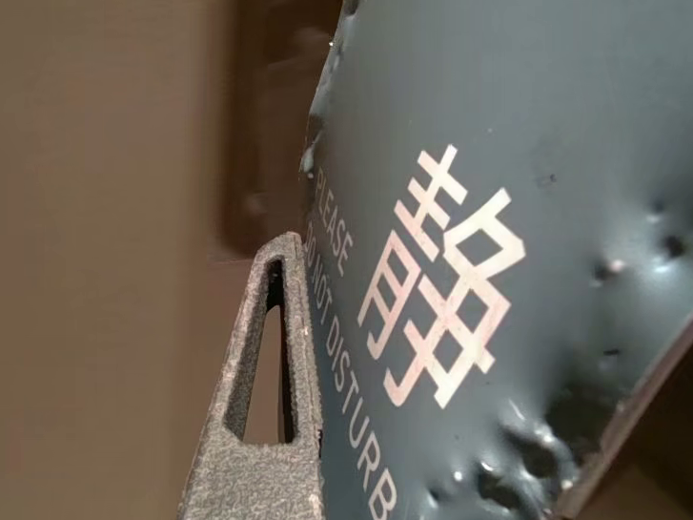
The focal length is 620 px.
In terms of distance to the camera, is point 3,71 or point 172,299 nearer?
point 3,71

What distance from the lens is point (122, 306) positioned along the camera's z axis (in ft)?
0.91

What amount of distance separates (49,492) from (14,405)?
0.228 feet

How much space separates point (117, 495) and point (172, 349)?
0.11 meters

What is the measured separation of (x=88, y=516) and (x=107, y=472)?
0.04 m

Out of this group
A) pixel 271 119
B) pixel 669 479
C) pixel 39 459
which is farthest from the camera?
pixel 669 479

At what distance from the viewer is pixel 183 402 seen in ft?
1.06

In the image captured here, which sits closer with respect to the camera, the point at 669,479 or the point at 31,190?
the point at 31,190

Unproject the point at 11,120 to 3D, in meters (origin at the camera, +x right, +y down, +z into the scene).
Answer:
(-0.123, -0.051, 0.214)

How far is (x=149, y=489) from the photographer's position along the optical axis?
0.35 metres

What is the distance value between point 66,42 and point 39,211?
0.07 m

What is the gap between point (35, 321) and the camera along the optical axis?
0.26 meters

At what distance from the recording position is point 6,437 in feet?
0.93

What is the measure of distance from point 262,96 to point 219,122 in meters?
0.02

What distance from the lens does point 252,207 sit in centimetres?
26.4

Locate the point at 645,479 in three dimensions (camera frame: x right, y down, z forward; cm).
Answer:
(60.9, 45.4, 132.2)

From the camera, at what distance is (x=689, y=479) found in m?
1.34

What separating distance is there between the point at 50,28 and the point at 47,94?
0.93 inches

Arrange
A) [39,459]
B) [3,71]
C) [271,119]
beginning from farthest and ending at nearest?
[39,459] → [271,119] → [3,71]

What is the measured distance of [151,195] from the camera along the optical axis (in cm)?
25.5

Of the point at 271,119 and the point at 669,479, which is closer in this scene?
the point at 271,119

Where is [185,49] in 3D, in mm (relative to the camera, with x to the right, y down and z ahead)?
(-61, -79, 230)

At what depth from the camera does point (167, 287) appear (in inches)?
11.09
